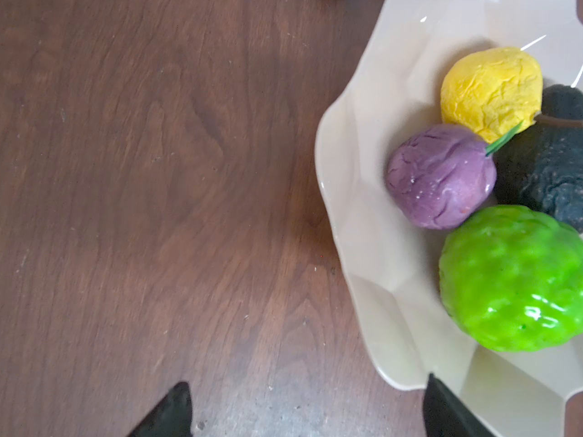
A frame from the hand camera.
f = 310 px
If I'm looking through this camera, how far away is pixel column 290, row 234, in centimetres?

Around 20.1 centimetres

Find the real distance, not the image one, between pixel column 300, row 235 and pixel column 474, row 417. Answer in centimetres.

Around 14.0 centimetres

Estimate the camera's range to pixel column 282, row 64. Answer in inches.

Around 8.2 inches

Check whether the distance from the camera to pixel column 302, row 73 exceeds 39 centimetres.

No

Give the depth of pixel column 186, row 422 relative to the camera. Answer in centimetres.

Around 9.1 centimetres

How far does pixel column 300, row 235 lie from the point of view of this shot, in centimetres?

Around 20.2 centimetres

